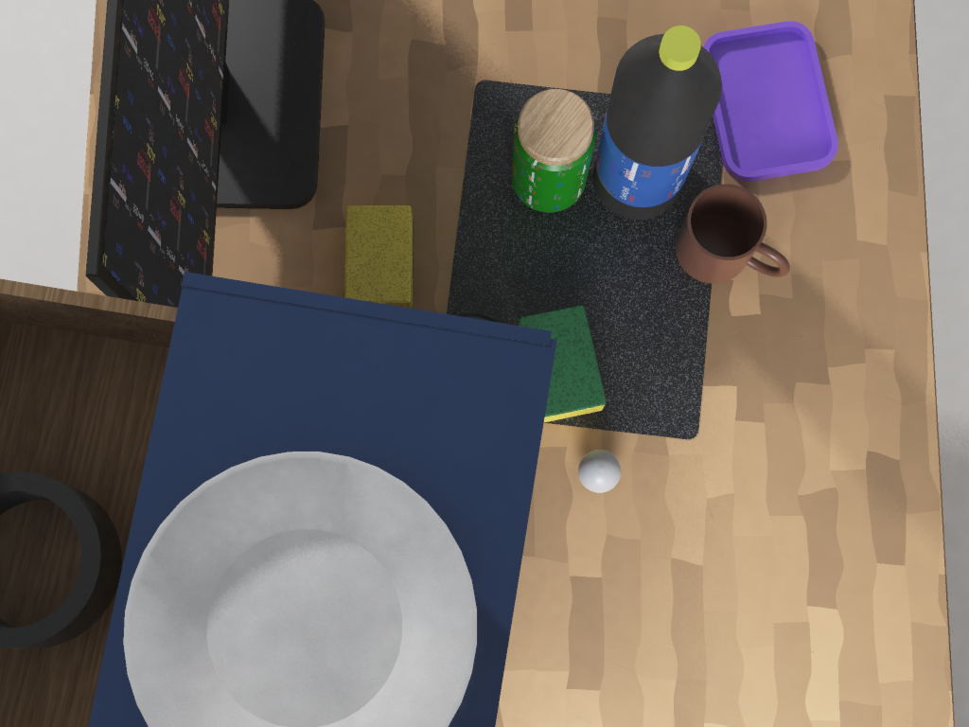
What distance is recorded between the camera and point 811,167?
138.7 centimetres

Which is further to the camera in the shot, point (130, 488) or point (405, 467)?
point (130, 488)

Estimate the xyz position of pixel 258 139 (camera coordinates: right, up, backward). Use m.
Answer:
(-0.220, 0.218, -1.396)

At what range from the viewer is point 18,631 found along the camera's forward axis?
790 mm

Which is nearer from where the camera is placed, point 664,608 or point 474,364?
point 474,364

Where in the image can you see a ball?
(599, 470)

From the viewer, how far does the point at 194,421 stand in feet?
2.44

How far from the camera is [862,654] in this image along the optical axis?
1309 millimetres

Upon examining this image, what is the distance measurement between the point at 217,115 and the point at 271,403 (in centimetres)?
61.7

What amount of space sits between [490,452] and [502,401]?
2.7cm

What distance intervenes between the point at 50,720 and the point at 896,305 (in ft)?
2.91

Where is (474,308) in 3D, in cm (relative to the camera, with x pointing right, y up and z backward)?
(-1.0, 5.3, -137.2)

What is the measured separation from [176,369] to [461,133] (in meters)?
0.71

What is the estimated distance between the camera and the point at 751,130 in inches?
55.35

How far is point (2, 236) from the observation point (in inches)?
86.36

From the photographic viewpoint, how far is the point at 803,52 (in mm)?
1422

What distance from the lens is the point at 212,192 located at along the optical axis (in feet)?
4.21

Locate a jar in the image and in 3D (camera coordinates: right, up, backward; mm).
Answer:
(553, 150), at (60, 186, -1249)

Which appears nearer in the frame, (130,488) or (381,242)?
(130,488)
